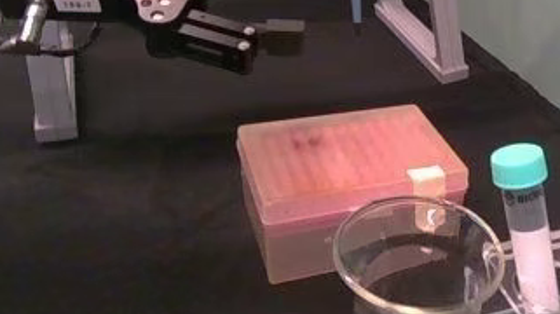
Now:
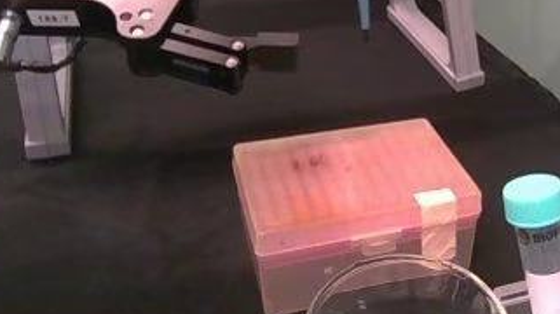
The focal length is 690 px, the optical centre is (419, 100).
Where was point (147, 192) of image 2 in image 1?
[153, 173]
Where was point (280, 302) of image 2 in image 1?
[283, 269]
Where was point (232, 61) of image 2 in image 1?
[245, 45]
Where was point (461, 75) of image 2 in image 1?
[446, 69]
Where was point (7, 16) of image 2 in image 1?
[36, 2]
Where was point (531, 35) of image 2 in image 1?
[511, 35]
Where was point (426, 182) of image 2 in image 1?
[417, 160]
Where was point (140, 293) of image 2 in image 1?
[151, 263]
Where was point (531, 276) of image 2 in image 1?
[515, 234]
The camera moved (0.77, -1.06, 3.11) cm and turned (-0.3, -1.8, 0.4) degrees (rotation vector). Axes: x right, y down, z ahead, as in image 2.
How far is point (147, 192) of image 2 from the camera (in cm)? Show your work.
In image 1: (153, 173)
Lens distortion: small
Corrected for the turn = (153, 173) rotated by (0.3, 1.8, -0.4) degrees = (178, 170)
Disparity in x = 178 − 147 = 31 px
Pixels from centre = 178 − 419 = -241 px
Depth = (focal length × move right − pixels from centre × move ahead) ÷ disparity = (690 × 0.77 − (-241) × 3.11) ÷ 31 = (531.3 − (-749.51)) ÷ 31 = 1280.81 ÷ 31 = 41.3 cm
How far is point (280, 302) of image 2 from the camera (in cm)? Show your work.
In image 1: (283, 269)
Lens distortion: small
Corrected for the turn = (283, 269) rotated by (0.3, 1.8, -0.4) degrees = (307, 265)
Disparity in y = 265 − 302 = -37 px
Pixels from centre = 265 − 100 = 165 px
Depth = (focal length × move down − pixels from centre × move ahead) ÷ disparity = (690 × (-1.06) − 165 × 3.11) ÷ (-37) = (-731.4 − 513.15) ÷ (-37) = -1244.55 ÷ (-37) = 33.6 cm
